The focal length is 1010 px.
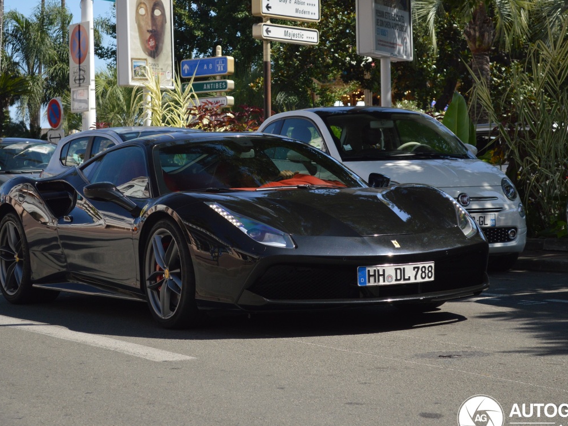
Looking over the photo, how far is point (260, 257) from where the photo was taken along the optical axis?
583cm

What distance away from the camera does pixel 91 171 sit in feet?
25.7

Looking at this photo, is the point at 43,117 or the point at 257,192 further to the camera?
the point at 43,117

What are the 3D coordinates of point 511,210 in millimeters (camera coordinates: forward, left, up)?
(9744, -2197, 28)

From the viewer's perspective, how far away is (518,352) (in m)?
5.55

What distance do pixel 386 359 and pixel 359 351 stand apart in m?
0.29

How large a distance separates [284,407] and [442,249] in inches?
84.1

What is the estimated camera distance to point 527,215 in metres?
12.3

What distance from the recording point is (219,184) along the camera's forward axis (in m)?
6.84

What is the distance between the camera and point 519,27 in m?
23.3

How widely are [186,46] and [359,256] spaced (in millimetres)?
40841

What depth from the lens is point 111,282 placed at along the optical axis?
7.08m

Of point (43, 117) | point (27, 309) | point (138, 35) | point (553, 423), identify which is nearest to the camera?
point (553, 423)

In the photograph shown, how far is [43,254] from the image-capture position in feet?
26.0

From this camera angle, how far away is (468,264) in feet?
21.0

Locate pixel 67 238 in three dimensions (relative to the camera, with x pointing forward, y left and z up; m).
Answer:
(7.59, 1.64, -0.19)

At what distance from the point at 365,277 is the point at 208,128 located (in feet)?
40.6

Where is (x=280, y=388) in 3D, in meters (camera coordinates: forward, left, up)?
(4.77, 0.02, -0.83)

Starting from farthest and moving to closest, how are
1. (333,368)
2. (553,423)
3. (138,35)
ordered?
(138,35) → (333,368) → (553,423)

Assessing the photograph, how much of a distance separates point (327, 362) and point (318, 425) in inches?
51.9

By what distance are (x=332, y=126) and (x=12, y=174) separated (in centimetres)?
696

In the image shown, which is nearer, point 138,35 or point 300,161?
point 300,161

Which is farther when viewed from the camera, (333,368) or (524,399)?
(333,368)
